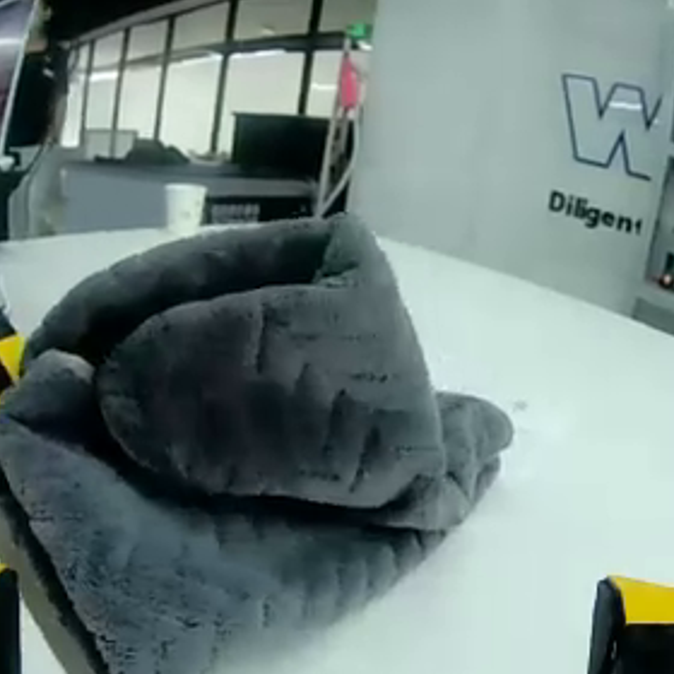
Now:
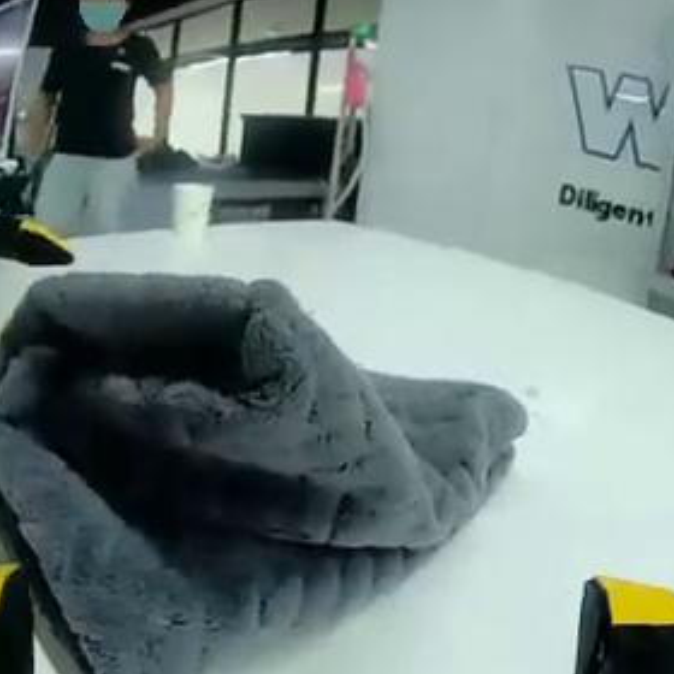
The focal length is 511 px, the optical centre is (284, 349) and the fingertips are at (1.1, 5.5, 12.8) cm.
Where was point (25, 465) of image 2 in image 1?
[38, 468]
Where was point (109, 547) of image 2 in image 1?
[124, 552]
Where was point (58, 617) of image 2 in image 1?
[73, 616]
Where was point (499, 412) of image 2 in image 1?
[486, 425]
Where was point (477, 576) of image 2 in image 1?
[472, 582]
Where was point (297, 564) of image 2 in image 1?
[301, 567]
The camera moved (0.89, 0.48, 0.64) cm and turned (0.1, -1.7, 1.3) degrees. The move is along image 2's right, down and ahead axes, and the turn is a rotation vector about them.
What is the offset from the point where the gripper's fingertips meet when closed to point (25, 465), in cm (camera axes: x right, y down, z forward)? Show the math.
In image 1: (38, 468)
Lens distortion: too large to triangulate
Depth by eye ≈ 17.2 cm
Right of the camera ≈ -9.8 cm
Down from the camera ≈ 4.4 cm
Offset = (right, down, depth) - fingertips = (-9.8, 4.4, 17.2) - (1.1, 5.5, 12.8) = (-10.9, -1.1, 4.4) cm
Would the fingertips close on that exact spot? no
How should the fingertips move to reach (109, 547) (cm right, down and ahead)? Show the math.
In image 1: (124, 552)
Lens distortion: too large to triangulate
Depth by eye ≈ 14.7 cm
Right of the camera ≈ -5.6 cm
Down from the camera ≈ 6.3 cm
Offset = (right, down, depth) - fingertips = (-5.6, 6.3, 14.7) - (1.1, 5.5, 12.8) = (-6.7, 0.8, 1.9) cm
Would the fingertips close on that exact spot? no
